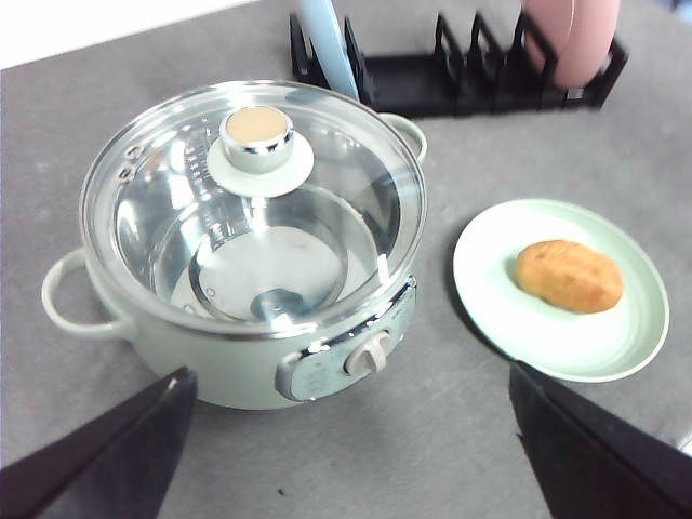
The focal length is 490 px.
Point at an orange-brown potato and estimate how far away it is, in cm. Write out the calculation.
Location: (570, 276)
Endpoints: (554, 306), (583, 246)
Apparent size = √((583 - 554)² + (306 - 246)²) = 67 px
Actual size ≈ 6.2 cm
Distance from the camera = focal length × actual size / apparent size = 490 × 6.2 / 67 = 45.3 cm
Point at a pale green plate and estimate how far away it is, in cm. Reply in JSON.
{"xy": [492, 285], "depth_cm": 48.8}
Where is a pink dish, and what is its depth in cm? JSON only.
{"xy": [573, 37], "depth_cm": 56.3}
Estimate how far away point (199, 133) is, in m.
0.407
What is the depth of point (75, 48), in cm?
67.6
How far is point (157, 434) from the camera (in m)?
0.104
